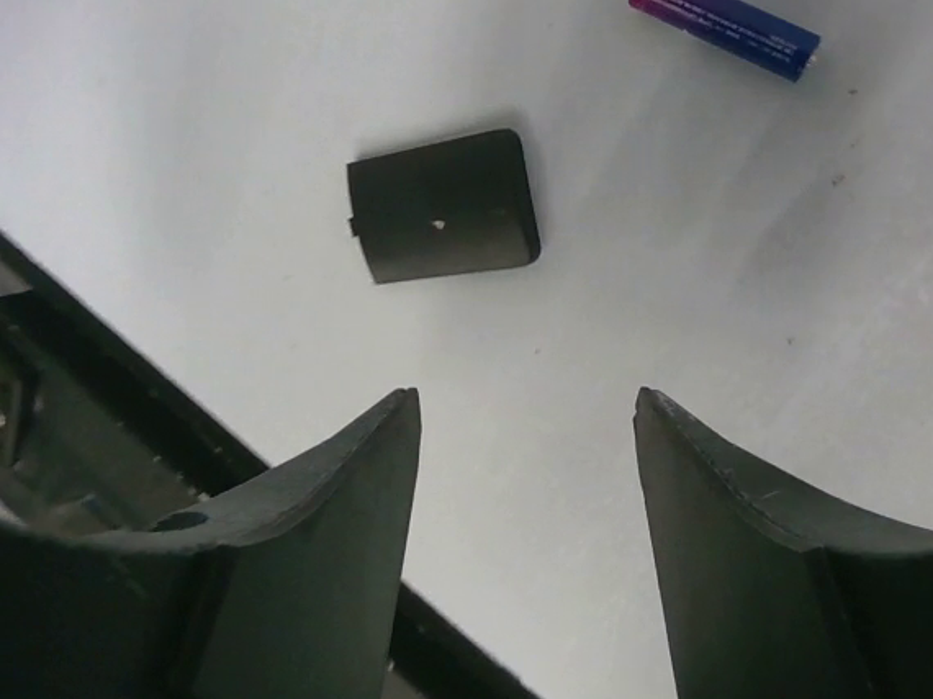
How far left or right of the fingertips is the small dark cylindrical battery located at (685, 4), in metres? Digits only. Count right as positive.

0.035

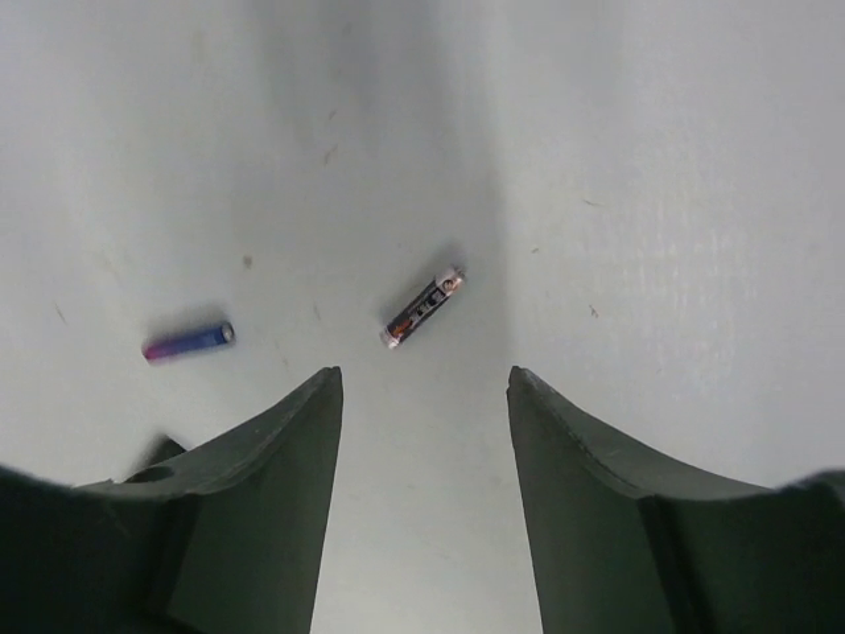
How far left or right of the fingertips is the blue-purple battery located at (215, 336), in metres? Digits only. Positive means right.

-0.090

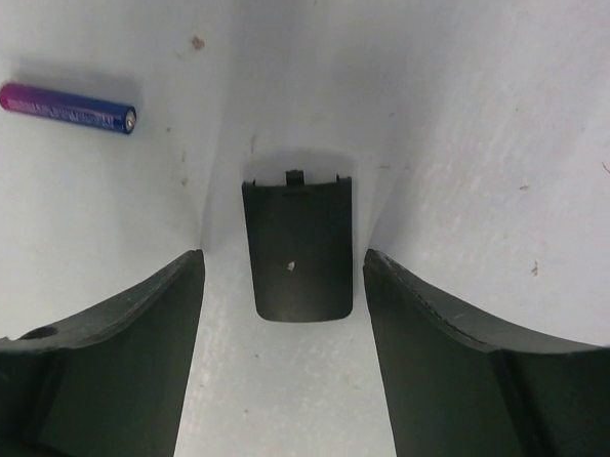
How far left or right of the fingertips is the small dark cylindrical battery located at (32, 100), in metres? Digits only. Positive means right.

-0.083

